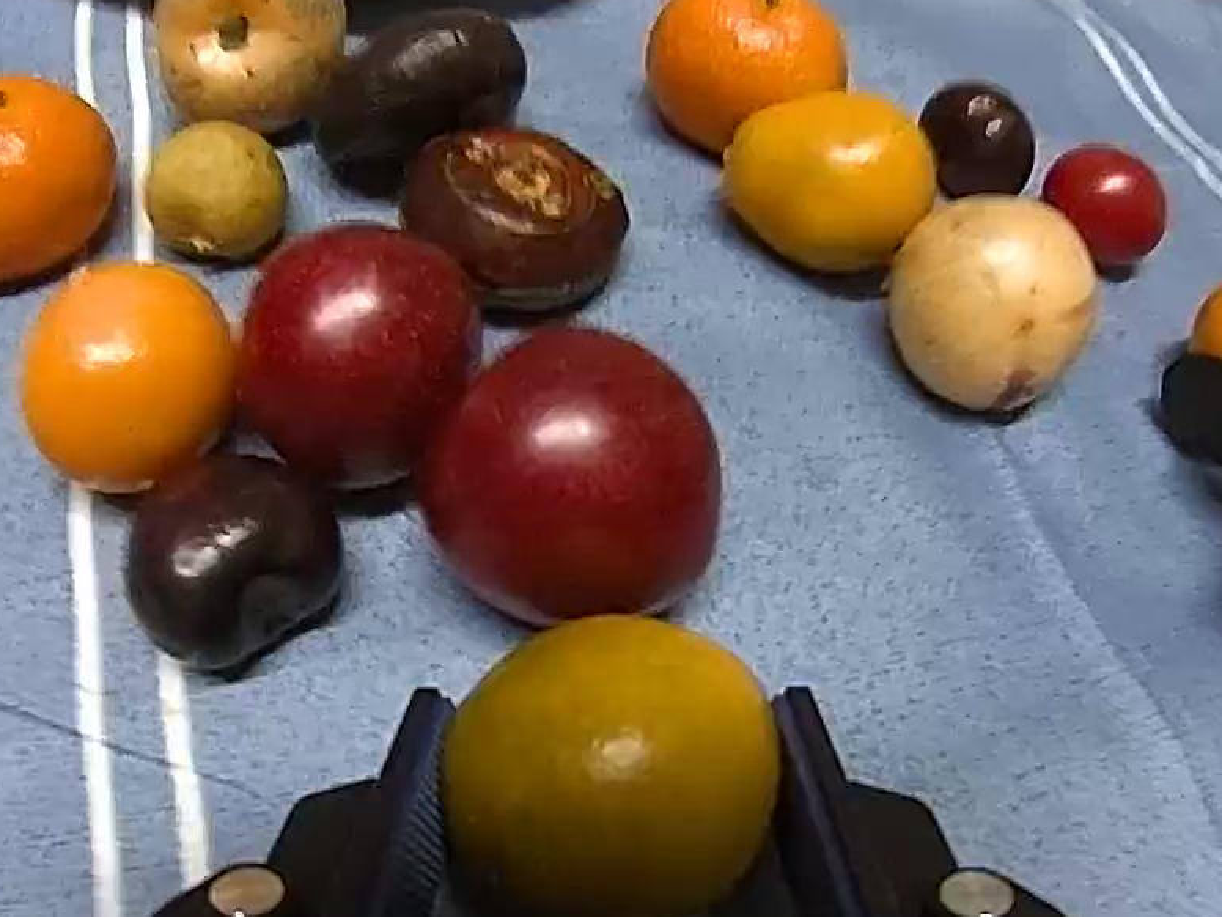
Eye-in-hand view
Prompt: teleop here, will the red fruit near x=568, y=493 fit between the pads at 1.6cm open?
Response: no

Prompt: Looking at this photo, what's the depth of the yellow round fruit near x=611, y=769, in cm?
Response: 9.6cm

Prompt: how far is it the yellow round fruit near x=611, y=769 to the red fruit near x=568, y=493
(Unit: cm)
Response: 3.7cm

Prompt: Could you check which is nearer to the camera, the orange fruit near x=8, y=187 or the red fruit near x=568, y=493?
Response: the red fruit

